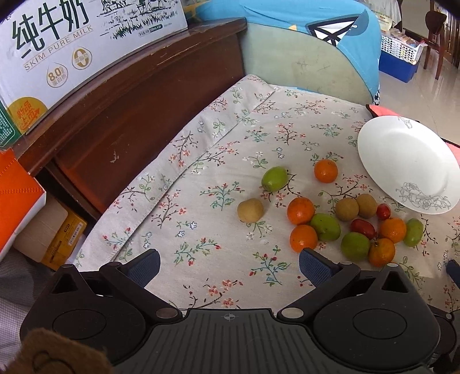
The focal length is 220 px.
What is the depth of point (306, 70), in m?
0.392
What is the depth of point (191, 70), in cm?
31.0
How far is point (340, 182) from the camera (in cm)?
25.9
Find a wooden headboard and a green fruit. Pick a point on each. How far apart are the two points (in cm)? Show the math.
Wooden headboard: pixel (138, 115), depth: about 25.8 cm
Green fruit: pixel (274, 178), depth: about 25.6 cm
Difference across the image: about 20.0 cm
Depth difference = 25.8 - 25.6 = 0.2 cm
Straight-line distance = sqrt(difference across the image^2 + depth difference^2) = sqrt(20.0^2 + 0.2^2) = 20.0 cm
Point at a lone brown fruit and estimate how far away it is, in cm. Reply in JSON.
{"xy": [250, 210], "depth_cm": 23.4}
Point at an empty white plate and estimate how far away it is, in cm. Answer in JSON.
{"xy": [408, 164], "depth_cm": 24.7}
